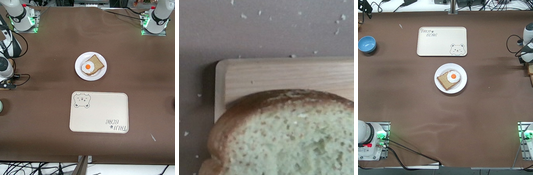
I want to know how far the point at <309, 84> is from the camera. Roughly is fine.
about 17 centimetres

I want to know how far the point at <192, 141> is from the camera. Roughly is fine.
about 16 centimetres

I want to know how far the point at <203, 26> is from the camera. Roughly is fine.
about 15 centimetres

I want to know how far the point at <248, 163> is from the camera. Roughly is fine.
about 14 centimetres

I want to know how far the point at <308, 117> is from the camera. Roughly is fine.
about 15 centimetres

I want to know how far the point at <308, 15> is from the camera. Roughly is fine.
about 18 centimetres

Give me the depth of the point at <284, 66>. Roughly is fine.
about 16 centimetres

